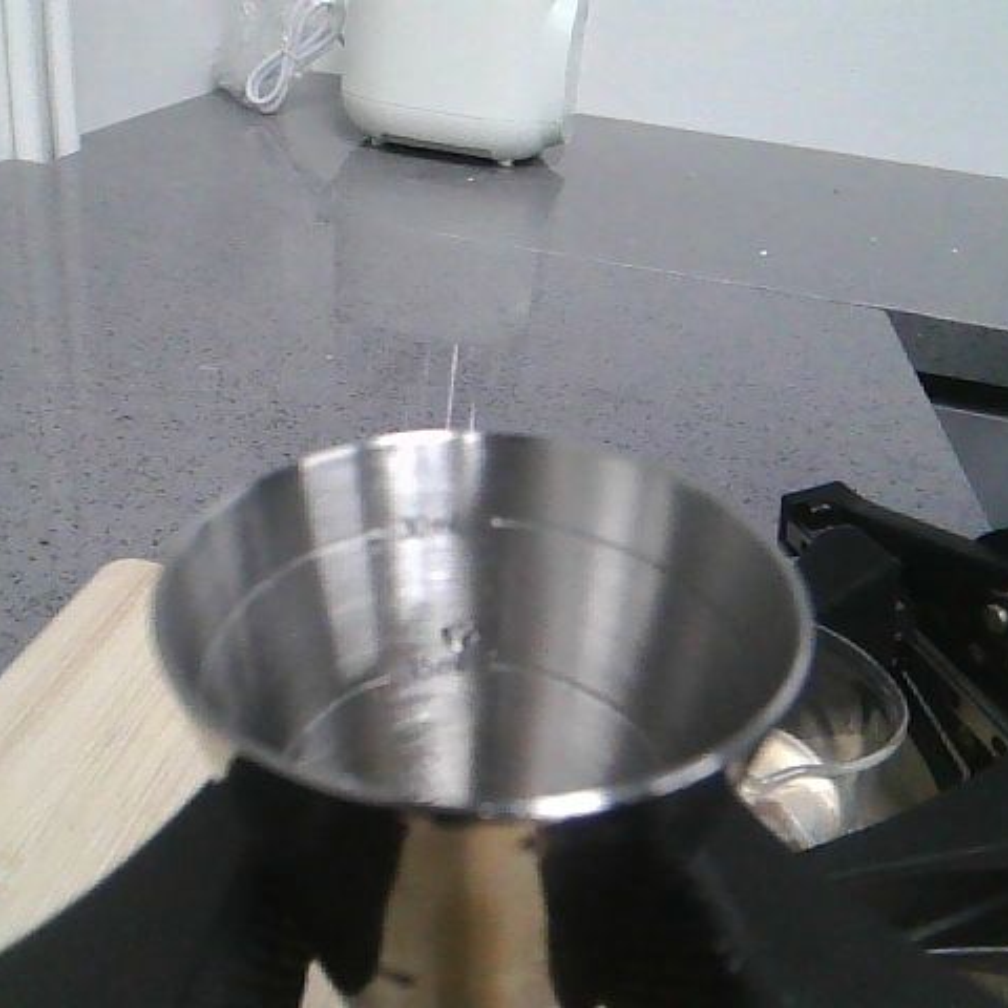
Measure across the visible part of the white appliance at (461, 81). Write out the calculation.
Real size: about 20.8 cm
Opposite edges: (343, 81), (576, 81)
Size in pixels = 576 - 343 = 233 px
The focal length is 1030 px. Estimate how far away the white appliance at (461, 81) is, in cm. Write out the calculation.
Distance = focal length * real size / size in pixels = 1030 * 20.8 / 233 = 91.9 cm
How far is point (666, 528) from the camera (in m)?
0.114
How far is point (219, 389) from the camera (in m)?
0.468
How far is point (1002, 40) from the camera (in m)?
1.097
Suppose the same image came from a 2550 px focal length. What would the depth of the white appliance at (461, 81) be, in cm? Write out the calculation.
Distance = focal length * real size / size in pixels = 2550 * 20.8 / 233 = 227.6 cm
